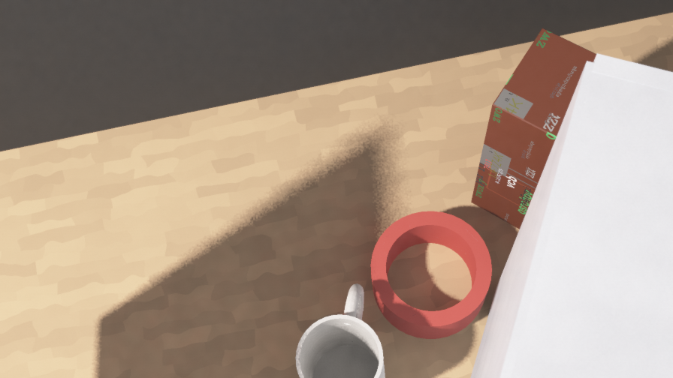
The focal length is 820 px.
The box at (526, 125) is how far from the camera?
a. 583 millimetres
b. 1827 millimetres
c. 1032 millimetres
a
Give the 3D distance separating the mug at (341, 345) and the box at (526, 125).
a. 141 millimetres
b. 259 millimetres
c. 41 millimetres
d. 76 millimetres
b
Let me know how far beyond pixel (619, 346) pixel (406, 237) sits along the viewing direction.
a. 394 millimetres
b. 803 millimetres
a
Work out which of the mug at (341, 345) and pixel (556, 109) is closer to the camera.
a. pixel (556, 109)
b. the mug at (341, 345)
a
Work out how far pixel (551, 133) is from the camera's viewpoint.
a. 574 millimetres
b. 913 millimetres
a
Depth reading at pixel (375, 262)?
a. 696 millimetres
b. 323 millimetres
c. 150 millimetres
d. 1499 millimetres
a
